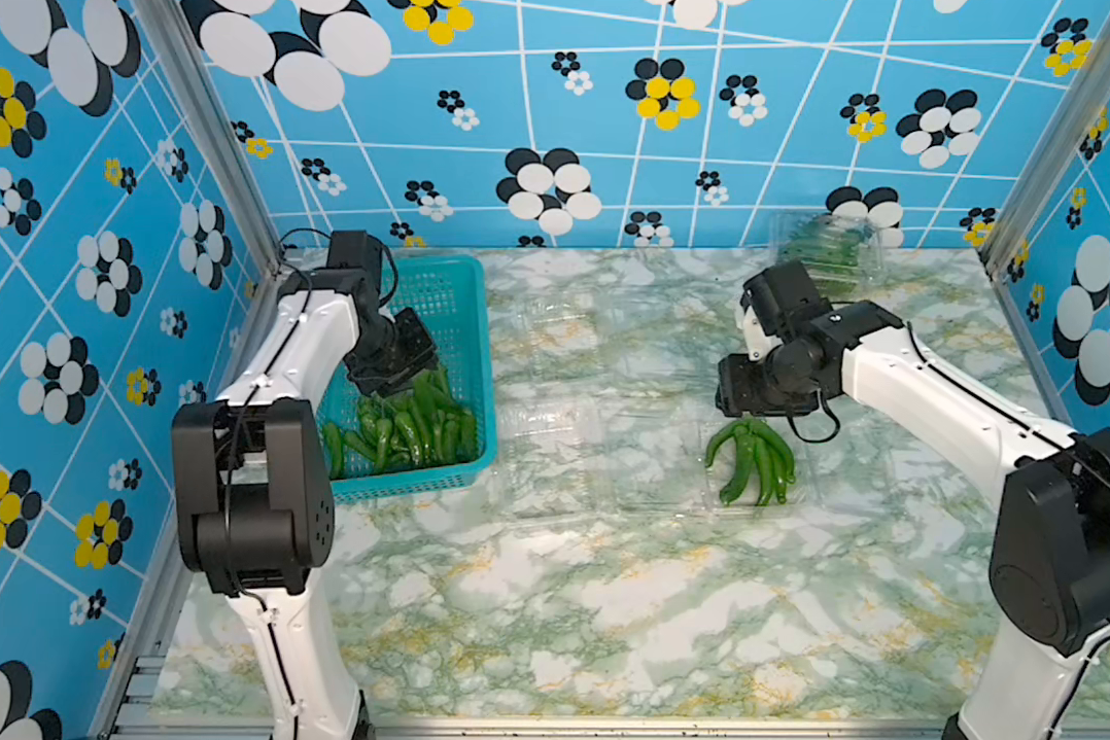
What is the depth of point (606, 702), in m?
0.81
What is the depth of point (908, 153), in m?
1.12
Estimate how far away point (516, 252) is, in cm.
124.2
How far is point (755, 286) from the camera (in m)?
0.76
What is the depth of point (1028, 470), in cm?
49.2
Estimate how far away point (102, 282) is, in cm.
85.4
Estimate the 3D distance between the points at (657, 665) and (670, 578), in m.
0.10
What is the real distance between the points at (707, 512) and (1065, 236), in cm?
66.4
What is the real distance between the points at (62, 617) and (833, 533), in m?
0.87
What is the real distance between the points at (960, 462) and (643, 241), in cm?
76.3
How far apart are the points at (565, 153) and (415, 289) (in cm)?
32.1
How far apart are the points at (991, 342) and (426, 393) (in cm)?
82.4
